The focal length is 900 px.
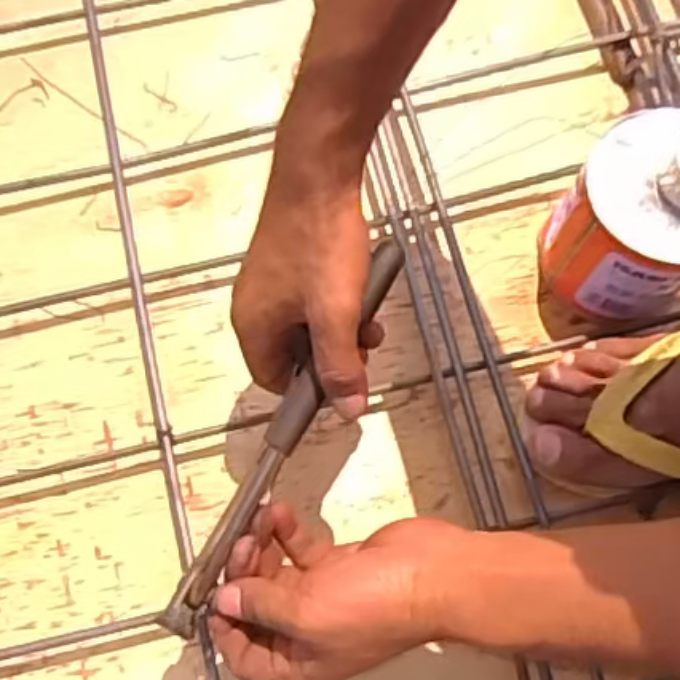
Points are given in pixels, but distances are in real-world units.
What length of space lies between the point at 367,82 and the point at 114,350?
0.268 metres

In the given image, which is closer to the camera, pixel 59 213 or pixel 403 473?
pixel 403 473

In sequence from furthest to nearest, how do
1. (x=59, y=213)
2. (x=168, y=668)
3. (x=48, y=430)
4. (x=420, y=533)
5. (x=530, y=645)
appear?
(x=59, y=213)
(x=48, y=430)
(x=168, y=668)
(x=420, y=533)
(x=530, y=645)

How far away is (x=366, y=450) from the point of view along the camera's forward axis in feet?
1.874

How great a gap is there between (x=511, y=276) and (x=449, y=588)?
0.288m

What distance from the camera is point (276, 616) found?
0.407 metres

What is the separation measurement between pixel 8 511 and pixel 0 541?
0.019 metres

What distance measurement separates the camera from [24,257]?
61.1cm

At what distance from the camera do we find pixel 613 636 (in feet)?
1.162

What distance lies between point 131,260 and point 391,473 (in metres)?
0.218

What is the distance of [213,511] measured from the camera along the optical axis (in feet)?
1.799

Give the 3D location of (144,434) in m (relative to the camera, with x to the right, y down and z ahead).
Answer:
(-0.125, 0.061, 0.565)

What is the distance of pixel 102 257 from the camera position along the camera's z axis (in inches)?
23.90

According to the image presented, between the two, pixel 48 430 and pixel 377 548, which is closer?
pixel 377 548

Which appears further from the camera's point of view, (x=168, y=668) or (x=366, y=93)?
(x=168, y=668)

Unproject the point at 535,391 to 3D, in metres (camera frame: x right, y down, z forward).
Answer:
(0.119, 0.034, 0.562)

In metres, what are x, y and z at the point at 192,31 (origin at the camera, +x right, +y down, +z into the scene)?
(-0.109, -0.222, 0.682)

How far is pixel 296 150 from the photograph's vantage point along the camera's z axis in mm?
425

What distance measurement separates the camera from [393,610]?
383 mm

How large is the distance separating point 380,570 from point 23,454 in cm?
27.2

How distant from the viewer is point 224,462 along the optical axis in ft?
1.839

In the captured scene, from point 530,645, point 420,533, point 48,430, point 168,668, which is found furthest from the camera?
point 48,430

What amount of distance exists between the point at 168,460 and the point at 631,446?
0.273 m
